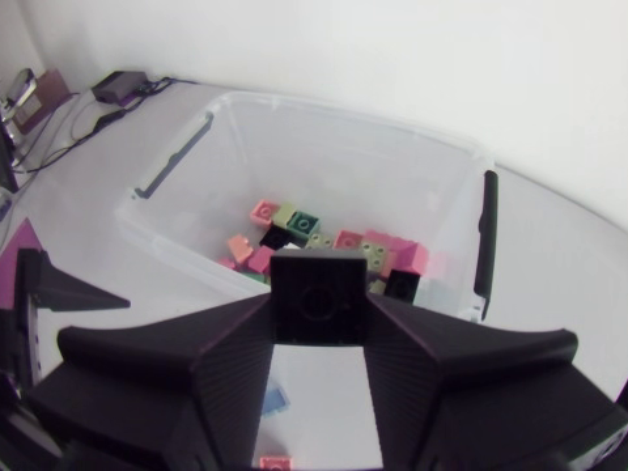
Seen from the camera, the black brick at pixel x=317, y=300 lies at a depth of 9.8 centimeters.
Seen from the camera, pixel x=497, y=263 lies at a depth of 34.4 centimeters.
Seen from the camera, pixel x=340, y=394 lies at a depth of 28.4 centimeters.
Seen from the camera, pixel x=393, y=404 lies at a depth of 6.3 centimeters.
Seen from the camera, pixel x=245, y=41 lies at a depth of 51.2 centimeters.
